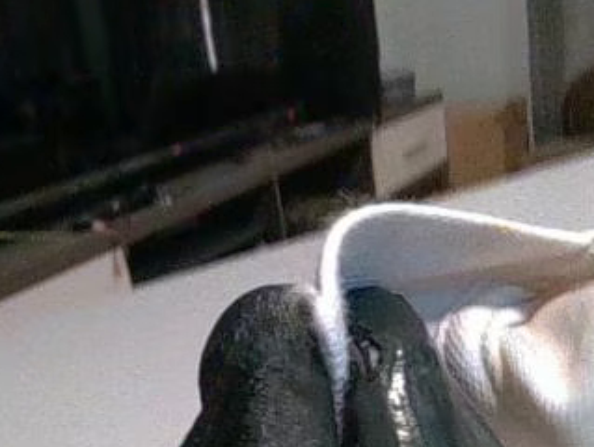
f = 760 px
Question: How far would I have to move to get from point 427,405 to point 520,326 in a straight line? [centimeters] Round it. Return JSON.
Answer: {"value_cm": 3}

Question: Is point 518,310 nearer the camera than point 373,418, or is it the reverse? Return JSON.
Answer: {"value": "point 373,418"}

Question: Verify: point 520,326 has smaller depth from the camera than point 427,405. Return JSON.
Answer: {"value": false}

